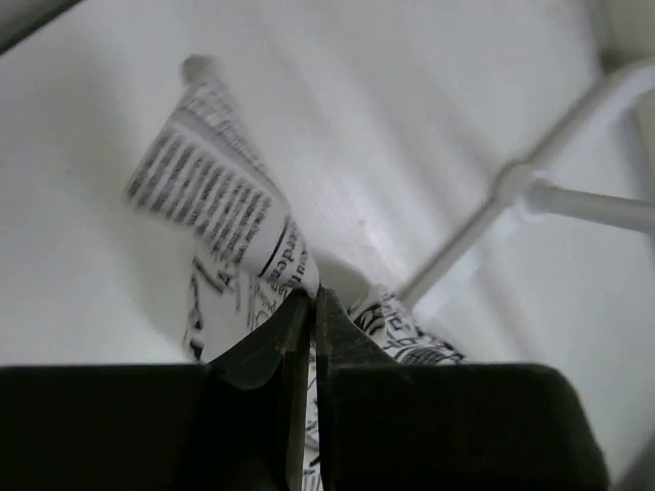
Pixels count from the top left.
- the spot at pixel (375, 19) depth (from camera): 31.5 cm
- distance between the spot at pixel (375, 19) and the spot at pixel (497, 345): 35.7 cm
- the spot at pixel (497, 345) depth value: 45.4 cm
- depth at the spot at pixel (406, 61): 33.3 cm
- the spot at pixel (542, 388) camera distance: 3.3 cm
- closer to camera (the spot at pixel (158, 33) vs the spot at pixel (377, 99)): The spot at pixel (158, 33)
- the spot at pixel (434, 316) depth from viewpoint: 40.6 cm
